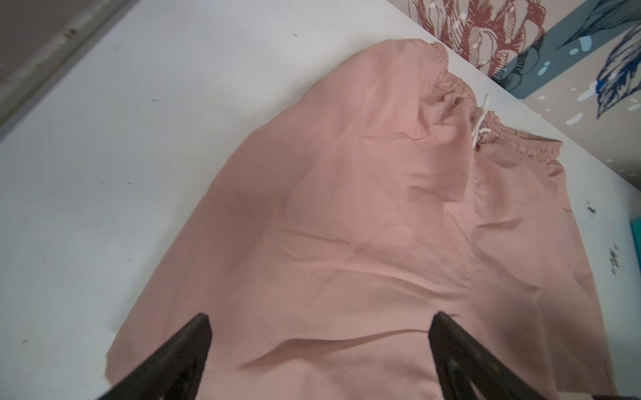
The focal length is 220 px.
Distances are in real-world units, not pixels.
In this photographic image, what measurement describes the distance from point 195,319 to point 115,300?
14.0 cm

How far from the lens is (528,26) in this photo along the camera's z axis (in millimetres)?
368

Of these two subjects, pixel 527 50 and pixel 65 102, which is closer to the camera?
pixel 65 102

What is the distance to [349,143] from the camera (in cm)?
26.5

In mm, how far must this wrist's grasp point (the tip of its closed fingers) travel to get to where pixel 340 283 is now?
132

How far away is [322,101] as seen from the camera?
261 millimetres

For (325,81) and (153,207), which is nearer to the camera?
(153,207)

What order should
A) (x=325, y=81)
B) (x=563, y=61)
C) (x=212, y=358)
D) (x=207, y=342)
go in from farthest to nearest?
(x=563, y=61)
(x=325, y=81)
(x=212, y=358)
(x=207, y=342)

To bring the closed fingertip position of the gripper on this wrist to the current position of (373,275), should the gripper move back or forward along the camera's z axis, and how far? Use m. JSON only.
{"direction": "forward", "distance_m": 0.138}

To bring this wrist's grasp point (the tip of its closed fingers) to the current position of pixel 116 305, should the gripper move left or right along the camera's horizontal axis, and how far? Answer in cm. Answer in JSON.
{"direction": "left", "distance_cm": 15.3}

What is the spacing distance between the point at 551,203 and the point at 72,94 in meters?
0.623

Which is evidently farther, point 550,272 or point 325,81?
point 550,272

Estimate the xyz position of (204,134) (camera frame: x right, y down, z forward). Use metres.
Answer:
(-0.114, -0.056, 0.224)

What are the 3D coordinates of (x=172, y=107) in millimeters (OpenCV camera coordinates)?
(-144, -80, 220)

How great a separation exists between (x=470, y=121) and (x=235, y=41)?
0.345 metres

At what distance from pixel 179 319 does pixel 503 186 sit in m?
0.421

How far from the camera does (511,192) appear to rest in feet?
1.082

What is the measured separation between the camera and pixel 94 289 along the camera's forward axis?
0.168m

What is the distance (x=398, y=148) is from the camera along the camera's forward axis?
0.286 meters

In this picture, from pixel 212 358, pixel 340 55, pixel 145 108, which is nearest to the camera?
pixel 212 358

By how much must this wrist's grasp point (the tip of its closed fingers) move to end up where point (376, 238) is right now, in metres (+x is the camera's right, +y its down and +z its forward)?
(0.063, -0.007, 0.151)

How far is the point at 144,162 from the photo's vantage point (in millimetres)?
200

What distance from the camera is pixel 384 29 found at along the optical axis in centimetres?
35.8

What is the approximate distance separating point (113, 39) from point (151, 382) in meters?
0.289

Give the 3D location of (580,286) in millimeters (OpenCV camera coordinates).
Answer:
(380, 125, 327)

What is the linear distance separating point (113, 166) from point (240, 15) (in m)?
0.215

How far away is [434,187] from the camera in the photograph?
288 millimetres
